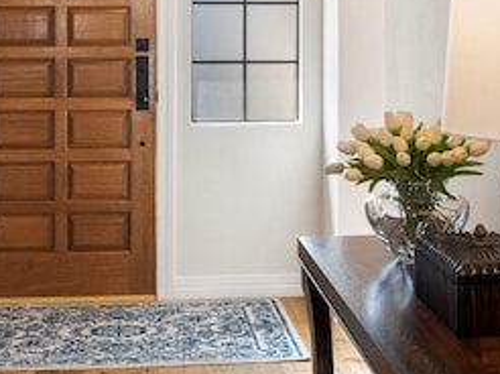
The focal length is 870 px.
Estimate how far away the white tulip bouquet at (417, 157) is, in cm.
173.9
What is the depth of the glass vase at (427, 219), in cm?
177.7
